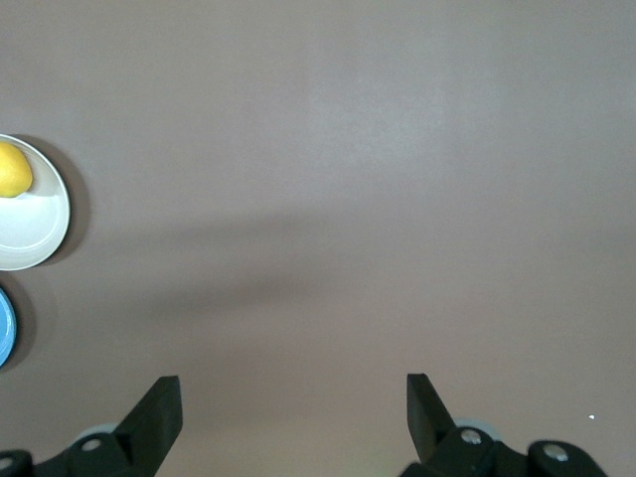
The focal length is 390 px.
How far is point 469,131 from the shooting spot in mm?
554

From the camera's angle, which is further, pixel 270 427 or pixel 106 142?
pixel 270 427

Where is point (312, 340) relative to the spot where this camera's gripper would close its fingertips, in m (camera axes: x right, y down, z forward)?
(-0.002, 0.099, 0.444)

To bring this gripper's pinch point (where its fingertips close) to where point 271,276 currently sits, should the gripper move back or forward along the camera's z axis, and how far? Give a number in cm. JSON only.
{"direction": "forward", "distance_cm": 42.7}

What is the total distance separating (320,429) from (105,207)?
0.49 metres

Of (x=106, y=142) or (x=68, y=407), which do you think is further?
(x=68, y=407)

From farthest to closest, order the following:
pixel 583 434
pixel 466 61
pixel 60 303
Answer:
1. pixel 583 434
2. pixel 60 303
3. pixel 466 61

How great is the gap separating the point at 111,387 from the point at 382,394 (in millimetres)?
440

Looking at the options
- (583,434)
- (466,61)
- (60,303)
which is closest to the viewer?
(466,61)

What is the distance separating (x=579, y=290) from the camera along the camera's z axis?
59.5cm

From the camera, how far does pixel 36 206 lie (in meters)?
0.56

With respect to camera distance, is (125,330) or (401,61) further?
(125,330)

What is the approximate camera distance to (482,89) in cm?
54.3

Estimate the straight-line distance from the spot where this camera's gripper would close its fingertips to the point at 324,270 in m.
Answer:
0.43

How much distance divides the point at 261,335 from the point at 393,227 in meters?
0.27

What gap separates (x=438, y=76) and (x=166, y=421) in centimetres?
54.9

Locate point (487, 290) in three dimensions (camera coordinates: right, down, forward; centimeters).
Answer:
(25.9, 7.9, 59.5)

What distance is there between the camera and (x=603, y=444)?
2.105 ft

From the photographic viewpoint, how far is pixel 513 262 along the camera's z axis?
23.11 inches

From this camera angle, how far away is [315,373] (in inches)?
24.29

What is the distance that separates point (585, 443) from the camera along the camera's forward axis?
0.64 meters

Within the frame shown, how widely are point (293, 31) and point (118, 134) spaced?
0.952ft

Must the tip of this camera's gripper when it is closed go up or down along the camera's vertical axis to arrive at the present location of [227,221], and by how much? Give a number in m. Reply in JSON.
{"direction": "up", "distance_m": 0.088}

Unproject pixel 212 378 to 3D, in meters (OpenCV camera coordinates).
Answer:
(-0.175, 0.223, 0.618)

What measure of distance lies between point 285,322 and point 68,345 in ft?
1.15

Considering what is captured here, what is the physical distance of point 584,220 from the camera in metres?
0.58

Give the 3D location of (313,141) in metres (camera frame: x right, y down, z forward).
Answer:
(-0.010, -0.142, 0.556)
